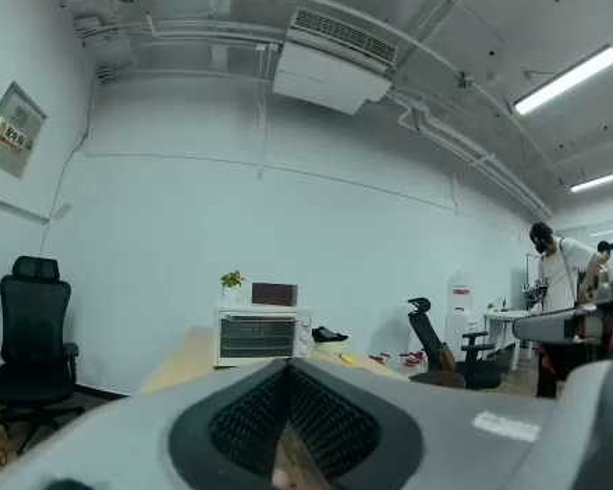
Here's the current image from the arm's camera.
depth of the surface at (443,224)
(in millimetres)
That's 2504 mm.
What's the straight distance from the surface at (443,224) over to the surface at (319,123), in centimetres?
Around 194.4 cm, point to point.
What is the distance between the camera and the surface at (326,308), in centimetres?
Around 177.3 cm.
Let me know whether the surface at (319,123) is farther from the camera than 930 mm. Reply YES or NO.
YES.
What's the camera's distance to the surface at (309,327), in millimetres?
The surface at (309,327) sits about 887 mm away.
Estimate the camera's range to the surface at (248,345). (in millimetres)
Somewhere near 799 mm.
